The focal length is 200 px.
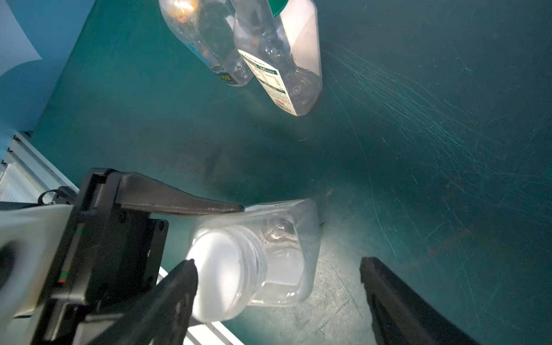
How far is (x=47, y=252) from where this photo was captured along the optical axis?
109mm

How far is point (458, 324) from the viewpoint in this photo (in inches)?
8.26

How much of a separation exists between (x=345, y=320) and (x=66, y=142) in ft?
1.88

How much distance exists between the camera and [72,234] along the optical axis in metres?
0.12

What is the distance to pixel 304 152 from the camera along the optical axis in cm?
26.4

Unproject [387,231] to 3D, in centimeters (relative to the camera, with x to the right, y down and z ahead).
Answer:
(13.1, 6.4, 23.2)

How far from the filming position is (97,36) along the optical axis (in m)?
0.40

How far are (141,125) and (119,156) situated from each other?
0.216 ft

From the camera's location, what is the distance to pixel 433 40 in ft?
0.77

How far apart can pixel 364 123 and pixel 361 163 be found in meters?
0.05

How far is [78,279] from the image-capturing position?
0.368 feet

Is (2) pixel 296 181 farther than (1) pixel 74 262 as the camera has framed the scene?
Yes

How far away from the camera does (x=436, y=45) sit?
0.23 meters

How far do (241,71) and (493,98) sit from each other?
30.6 centimetres

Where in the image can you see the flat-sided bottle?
(283, 239)

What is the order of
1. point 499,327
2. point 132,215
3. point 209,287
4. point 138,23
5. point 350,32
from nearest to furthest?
point 209,287, point 132,215, point 499,327, point 350,32, point 138,23

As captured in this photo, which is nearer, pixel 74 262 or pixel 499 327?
pixel 74 262

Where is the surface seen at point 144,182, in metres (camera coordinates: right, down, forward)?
(-0.089, 0.006, 0.132)
